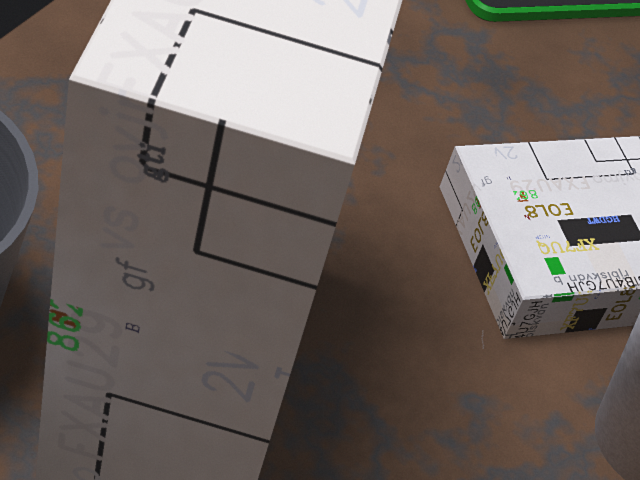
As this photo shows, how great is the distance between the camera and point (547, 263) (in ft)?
1.709

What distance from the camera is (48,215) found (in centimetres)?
52.2

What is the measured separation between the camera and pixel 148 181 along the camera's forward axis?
0.947 feet

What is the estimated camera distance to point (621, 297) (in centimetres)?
52.4

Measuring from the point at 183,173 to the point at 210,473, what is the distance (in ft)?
0.353

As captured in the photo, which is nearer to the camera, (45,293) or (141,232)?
(141,232)

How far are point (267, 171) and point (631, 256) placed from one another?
0.936ft

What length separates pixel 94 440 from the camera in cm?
36.3

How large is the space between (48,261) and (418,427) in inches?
5.82

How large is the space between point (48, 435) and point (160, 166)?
112 millimetres

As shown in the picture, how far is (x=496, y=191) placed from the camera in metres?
0.541

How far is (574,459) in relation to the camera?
495mm

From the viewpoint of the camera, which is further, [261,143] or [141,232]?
[141,232]

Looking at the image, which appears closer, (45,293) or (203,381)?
(203,381)

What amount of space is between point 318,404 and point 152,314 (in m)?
0.178

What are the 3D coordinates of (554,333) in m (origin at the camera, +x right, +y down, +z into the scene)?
(0.090, 0.036, 0.531)

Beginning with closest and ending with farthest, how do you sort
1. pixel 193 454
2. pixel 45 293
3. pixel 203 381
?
pixel 203 381 < pixel 193 454 < pixel 45 293

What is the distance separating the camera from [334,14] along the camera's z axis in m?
0.301

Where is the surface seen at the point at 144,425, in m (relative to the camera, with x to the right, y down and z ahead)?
(-0.045, 0.047, 0.353)

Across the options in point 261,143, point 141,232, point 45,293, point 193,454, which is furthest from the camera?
point 45,293

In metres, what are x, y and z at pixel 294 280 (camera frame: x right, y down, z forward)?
(-0.006, 0.009, 0.301)

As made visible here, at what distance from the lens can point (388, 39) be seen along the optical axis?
11.79 inches

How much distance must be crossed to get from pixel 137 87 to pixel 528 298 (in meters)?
0.265
